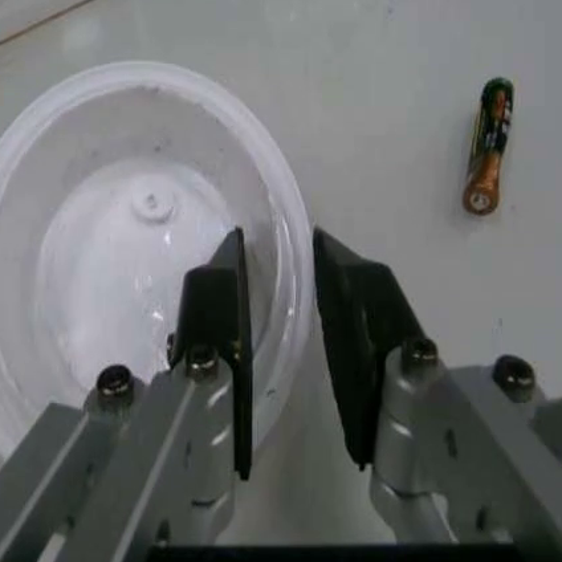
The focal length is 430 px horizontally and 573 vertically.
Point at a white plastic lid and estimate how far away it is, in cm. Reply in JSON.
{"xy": [90, 241], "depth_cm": 15.9}
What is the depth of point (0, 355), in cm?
13.5
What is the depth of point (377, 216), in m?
0.137
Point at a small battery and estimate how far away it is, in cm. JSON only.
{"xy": [487, 149], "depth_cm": 13.1}
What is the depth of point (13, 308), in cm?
14.5
